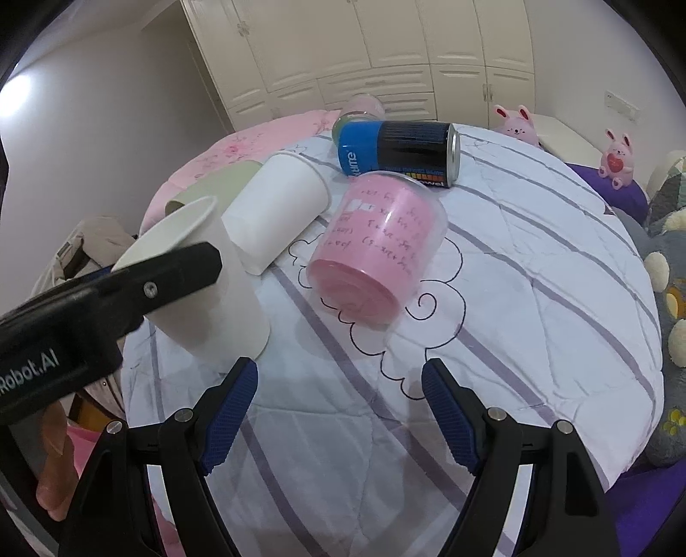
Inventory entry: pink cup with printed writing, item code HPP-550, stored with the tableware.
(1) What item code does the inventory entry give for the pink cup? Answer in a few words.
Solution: HPP-550
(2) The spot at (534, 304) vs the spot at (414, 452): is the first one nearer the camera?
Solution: no
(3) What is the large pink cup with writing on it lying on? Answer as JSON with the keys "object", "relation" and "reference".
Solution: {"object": "pink cup with writing", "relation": "on", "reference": "white cloth with stripes"}
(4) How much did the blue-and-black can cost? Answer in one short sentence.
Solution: I can't tell the can's price from the photo.
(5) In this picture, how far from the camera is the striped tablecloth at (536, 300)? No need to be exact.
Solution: approx. 13 cm
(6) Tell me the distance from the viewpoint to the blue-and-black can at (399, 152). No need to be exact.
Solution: approx. 20 cm
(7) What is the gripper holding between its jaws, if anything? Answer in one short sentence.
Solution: The gripper's jaws are open and hold nothing.
